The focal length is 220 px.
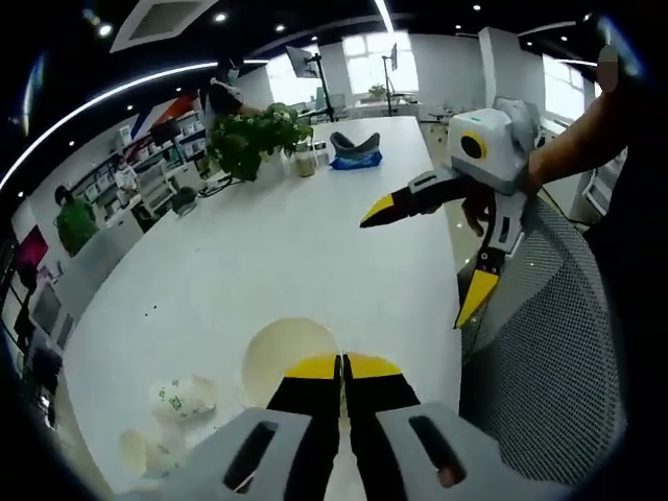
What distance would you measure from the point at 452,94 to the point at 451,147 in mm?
5550

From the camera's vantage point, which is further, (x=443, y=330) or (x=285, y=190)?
(x=285, y=190)

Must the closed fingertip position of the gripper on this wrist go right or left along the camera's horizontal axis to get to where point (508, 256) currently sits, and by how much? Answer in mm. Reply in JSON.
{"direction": "right", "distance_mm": 142}

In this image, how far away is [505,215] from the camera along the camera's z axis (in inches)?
5.93

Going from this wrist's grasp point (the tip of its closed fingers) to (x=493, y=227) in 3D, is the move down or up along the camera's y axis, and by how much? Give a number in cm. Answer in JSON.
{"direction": "up", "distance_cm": 7.1}

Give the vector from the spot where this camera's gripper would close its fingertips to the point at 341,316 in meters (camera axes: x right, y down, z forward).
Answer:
(0.007, 0.044, 0.180)

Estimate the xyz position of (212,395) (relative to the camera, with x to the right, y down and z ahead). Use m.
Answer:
(-0.181, 0.207, 0.226)

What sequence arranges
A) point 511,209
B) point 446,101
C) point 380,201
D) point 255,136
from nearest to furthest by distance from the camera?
point 511,209
point 380,201
point 255,136
point 446,101

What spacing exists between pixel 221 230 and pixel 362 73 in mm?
5586

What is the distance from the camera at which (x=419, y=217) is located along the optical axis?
444 millimetres

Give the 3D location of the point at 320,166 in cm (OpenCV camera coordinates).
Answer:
(-6.7, -31.3, 78.6)

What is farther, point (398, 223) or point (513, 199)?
point (398, 223)

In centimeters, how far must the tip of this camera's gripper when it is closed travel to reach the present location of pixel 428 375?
17.1

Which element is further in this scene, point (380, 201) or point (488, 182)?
point (380, 201)

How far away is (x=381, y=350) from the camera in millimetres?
255

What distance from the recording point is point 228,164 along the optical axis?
649 millimetres

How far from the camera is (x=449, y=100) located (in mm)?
3799

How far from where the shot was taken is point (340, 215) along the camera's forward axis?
504 mm

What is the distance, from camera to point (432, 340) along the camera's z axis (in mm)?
247

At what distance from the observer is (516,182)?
0.447ft

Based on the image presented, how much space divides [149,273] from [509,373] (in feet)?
2.810

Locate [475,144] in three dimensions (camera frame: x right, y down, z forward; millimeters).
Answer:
(112, -87, 141)

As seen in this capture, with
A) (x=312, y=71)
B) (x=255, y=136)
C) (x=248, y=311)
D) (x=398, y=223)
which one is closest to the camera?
(x=248, y=311)

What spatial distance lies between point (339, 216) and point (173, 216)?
0.827m

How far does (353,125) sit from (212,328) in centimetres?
152.5

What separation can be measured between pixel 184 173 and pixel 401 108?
10.473ft

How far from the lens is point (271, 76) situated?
4376mm
